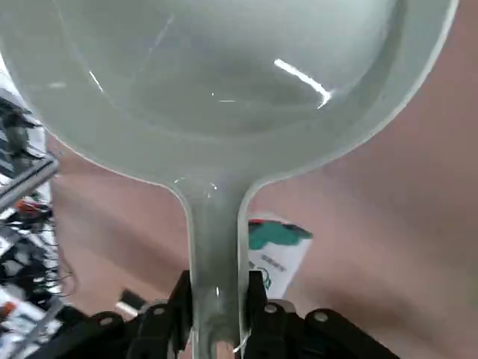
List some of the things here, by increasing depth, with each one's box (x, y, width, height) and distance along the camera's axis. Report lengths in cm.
- white green packet: [249, 212, 63, 87]; 22.4 cm
- metal bar: [0, 154, 59, 58]; 70.1 cm

